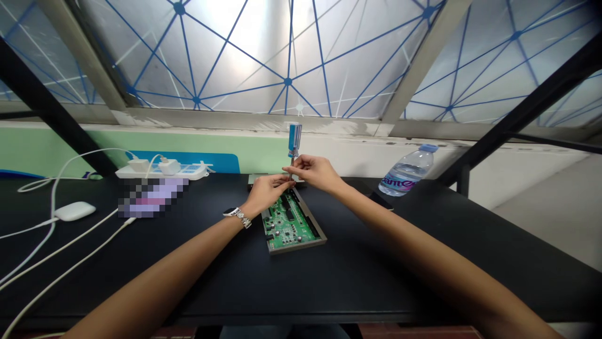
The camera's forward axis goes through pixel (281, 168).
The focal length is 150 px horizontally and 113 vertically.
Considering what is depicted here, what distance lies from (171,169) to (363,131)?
24.32 inches

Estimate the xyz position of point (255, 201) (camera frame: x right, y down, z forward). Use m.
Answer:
(-0.050, 0.085, 0.287)

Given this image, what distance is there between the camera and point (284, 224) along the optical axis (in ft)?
1.01

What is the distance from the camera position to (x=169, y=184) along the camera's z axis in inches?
16.00

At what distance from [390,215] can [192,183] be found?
0.50 m

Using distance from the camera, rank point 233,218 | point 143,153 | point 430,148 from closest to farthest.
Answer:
point 233,218 → point 430,148 → point 143,153

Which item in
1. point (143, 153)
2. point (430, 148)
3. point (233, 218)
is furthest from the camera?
point (143, 153)

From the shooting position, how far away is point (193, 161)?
49.4cm

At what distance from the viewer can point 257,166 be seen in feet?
1.63

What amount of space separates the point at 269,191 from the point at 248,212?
6.8 cm

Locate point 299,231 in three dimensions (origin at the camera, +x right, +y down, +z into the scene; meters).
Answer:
(0.035, 0.166, 0.295)

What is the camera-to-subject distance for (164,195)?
1.282 feet

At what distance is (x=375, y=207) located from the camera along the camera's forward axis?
0.811 ft

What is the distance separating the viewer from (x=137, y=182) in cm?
33.6

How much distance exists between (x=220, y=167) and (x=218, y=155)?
61 mm

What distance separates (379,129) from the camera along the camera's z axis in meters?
0.50

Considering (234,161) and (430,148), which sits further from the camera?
(234,161)

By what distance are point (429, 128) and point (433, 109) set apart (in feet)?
0.29

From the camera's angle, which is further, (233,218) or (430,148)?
(430,148)

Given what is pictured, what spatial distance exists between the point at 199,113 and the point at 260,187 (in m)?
0.38

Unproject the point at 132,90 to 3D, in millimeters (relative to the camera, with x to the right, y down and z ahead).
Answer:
(-413, -283, 411)

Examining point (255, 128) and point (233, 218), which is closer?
point (233, 218)

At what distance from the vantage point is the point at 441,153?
487 mm
